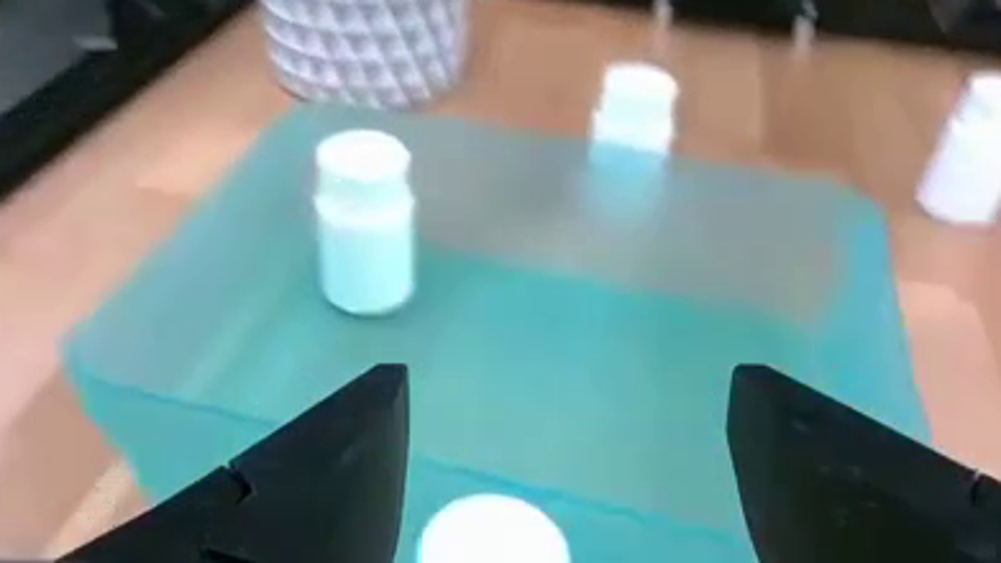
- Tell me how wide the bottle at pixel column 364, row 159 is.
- roughly 0.038 metres
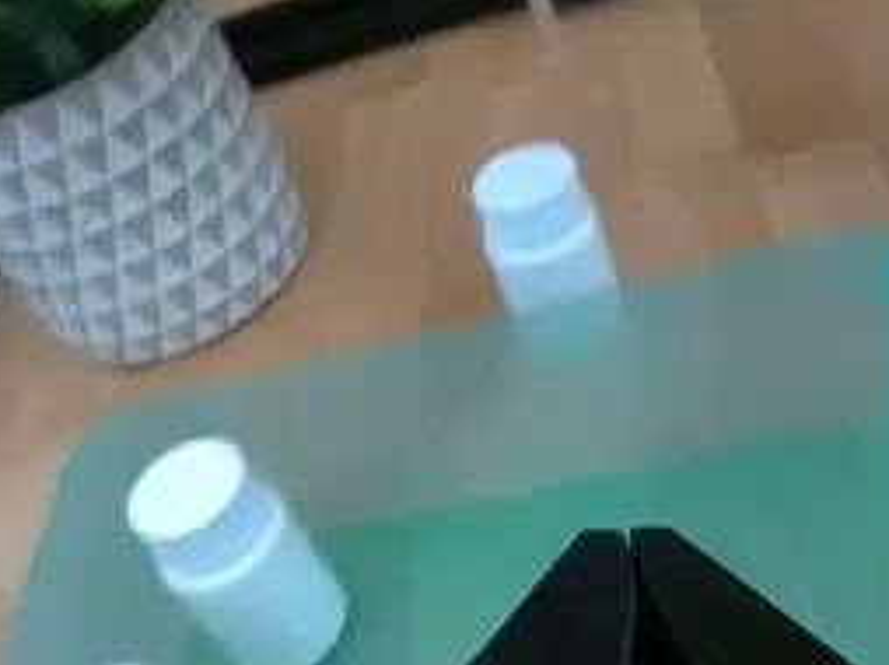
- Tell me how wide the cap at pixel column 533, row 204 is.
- roughly 0.033 metres
